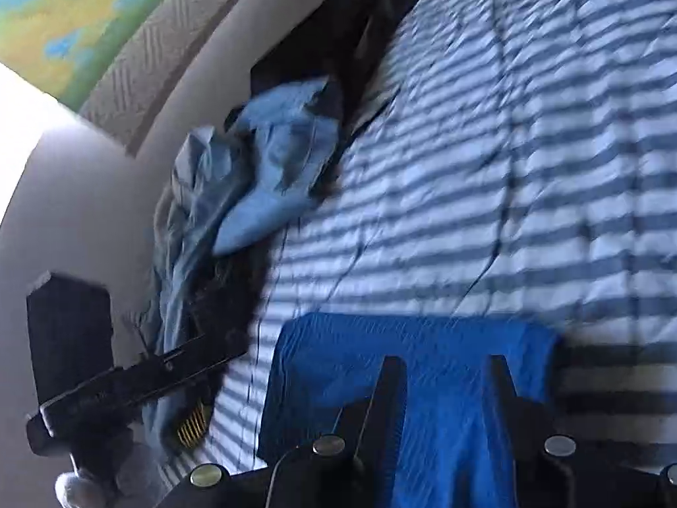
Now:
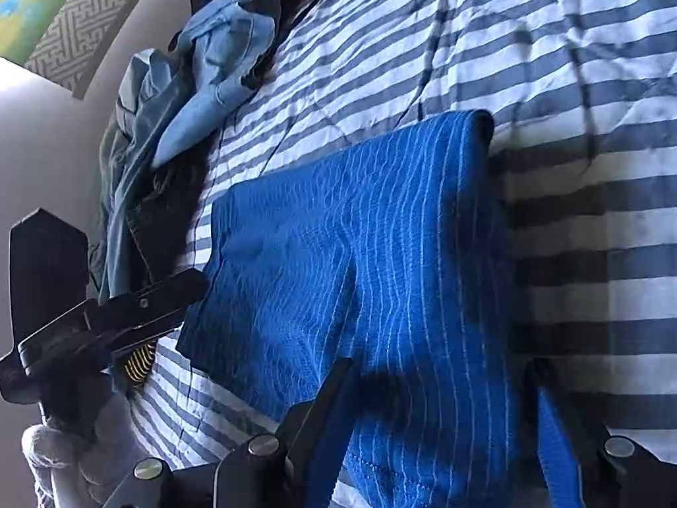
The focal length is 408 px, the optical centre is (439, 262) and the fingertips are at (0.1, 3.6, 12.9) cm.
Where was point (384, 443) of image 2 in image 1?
out of view
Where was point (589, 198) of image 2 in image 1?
[626, 398]
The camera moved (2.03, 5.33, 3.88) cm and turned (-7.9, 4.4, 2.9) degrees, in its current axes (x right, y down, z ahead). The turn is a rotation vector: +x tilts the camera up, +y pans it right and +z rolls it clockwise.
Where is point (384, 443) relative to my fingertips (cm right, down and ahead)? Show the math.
Same point in image 1: out of view, so can't triangulate
Depth by eye ≈ 11.5 cm
Right of the camera ≈ -1.7 cm
Down from the camera ≈ 5.5 cm
Offset = (right, down, depth) − fingertips = (-1.7, 5.5, 11.5) − (0.1, 3.6, 12.9) = (-1.8, 1.9, -1.4) cm
Would closing now pinch that exact spot? maybe
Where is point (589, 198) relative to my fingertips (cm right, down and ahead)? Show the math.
Same point in image 1: (626, 398)
Lens distortion: too large to triangulate
Depth by eye ≈ 12.5 cm
Right of the camera ≈ 4.9 cm
Down from the camera ≈ -2.1 cm
Offset = (right, down, depth) − fingertips = (4.9, -2.1, 12.5) − (0.1, 3.6, 12.9) = (4.8, -5.7, -0.4) cm
Would closing now pinch that exact spot? no
